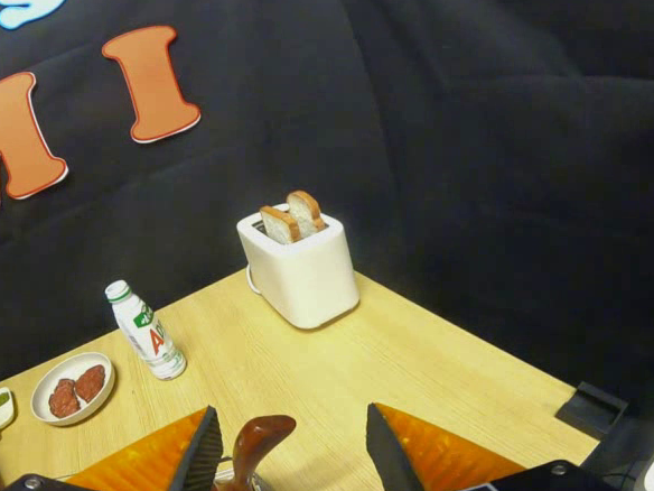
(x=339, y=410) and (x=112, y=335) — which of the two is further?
(x=112, y=335)

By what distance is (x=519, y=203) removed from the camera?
0.751 m

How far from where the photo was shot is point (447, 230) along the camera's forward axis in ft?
3.144

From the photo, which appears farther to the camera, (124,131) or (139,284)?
(139,284)

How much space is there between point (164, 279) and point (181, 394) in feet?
1.329

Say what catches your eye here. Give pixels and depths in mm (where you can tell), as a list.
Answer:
- plate (73, 389): 492 mm
- wooden spoon (249, 471)
- white toaster (298, 275): 500 mm
- wooden table (459, 368): 408 mm
- tipped-looking bottle (146, 330): 467 mm

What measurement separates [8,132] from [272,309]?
0.713 metres

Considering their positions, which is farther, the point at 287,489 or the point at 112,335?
the point at 112,335

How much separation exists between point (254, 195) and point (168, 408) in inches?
23.68

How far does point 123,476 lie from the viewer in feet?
0.235

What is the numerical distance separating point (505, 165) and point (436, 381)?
58.7cm

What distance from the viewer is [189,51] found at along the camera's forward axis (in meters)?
0.677

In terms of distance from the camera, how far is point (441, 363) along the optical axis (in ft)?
1.390

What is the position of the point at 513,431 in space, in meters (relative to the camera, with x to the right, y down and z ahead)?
(0.208, 0.219, 0.299)

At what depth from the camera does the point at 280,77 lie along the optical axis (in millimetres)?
821

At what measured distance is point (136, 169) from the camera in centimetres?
69.3

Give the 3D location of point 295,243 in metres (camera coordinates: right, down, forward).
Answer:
(-0.044, -0.003, 0.499)

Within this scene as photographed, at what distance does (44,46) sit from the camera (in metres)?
0.479
